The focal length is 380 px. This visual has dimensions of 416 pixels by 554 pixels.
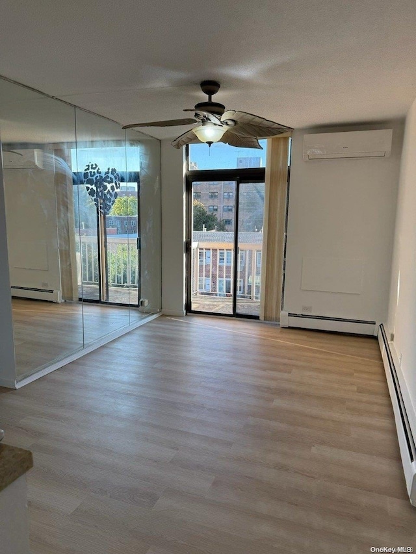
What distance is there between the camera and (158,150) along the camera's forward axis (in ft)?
17.9

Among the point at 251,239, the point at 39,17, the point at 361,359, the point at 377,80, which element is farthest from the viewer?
the point at 251,239

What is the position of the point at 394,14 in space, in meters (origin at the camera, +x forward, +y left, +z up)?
(2.05, -1.00, 1.41)

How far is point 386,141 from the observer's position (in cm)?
429

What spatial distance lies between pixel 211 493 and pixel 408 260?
7.94 feet

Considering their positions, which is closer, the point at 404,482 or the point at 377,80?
the point at 404,482

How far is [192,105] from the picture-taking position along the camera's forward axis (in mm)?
3783

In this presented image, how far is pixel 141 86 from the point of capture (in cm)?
325

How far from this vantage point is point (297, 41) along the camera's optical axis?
239 cm

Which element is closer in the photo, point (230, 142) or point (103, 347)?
point (230, 142)

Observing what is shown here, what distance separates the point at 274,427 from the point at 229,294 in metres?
3.10

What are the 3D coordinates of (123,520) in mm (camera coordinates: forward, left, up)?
(1888, 421, -1209)

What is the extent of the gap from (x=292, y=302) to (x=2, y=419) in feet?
11.8

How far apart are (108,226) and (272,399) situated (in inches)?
104

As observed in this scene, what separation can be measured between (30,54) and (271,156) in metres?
3.14

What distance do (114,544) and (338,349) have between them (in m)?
3.28

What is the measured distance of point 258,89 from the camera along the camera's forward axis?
3.30 m

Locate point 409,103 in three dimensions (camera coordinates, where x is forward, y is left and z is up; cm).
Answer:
(367, -194, 167)

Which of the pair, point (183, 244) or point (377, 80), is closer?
point (377, 80)

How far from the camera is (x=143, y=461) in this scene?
2.34m

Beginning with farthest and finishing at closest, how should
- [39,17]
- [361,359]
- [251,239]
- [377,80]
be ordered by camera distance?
[251,239] > [361,359] > [377,80] > [39,17]

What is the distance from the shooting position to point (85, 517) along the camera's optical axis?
1899 mm

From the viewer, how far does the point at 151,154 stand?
5.29 m
